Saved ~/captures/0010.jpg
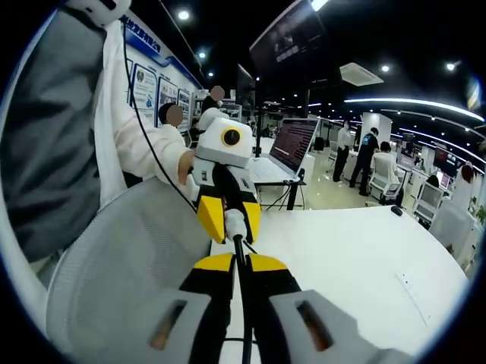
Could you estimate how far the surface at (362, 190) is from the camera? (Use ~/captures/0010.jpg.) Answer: ~2787 mm
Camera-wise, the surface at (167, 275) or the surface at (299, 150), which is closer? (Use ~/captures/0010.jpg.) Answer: the surface at (167, 275)
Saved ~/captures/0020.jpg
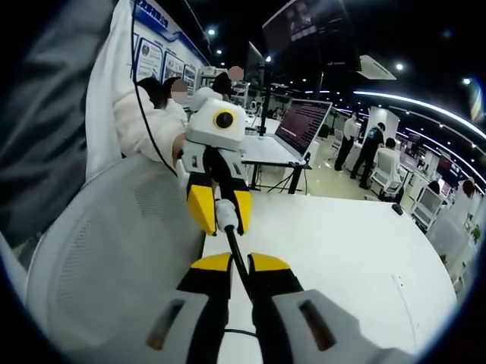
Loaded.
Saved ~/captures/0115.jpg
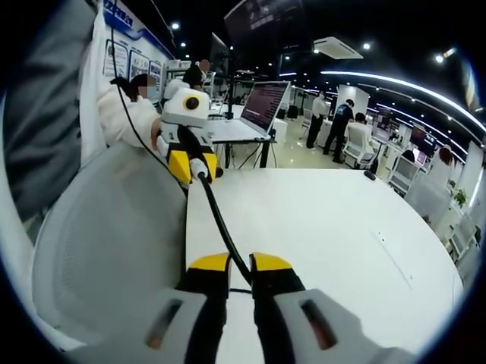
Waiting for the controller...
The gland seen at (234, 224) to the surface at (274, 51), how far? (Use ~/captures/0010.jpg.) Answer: ~751 mm
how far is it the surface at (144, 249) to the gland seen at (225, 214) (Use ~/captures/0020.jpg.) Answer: ~175 mm
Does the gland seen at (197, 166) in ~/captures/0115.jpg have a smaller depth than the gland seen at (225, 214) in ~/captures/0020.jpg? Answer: no
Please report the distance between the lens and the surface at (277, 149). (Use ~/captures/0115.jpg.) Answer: ~2290 mm
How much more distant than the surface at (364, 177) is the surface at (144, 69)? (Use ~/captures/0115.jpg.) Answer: ~1180 mm
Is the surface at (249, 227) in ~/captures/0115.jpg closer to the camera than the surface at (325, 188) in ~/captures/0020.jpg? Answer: yes
